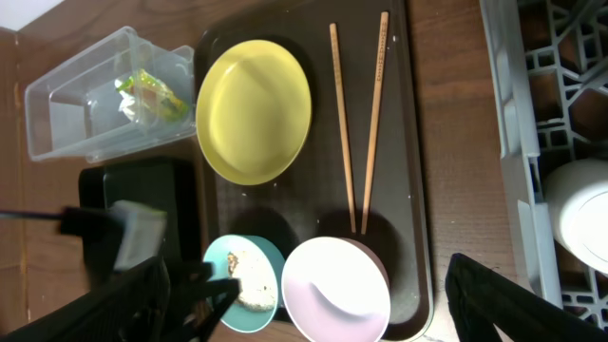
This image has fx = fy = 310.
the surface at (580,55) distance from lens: 240 millimetres
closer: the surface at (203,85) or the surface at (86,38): The surface at (203,85)
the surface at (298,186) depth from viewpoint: 383 millimetres
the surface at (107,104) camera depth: 576 millimetres
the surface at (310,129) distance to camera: 373 millimetres
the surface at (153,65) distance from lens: 412 millimetres
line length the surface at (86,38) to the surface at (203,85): 385 millimetres
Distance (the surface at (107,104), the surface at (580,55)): 674 millimetres
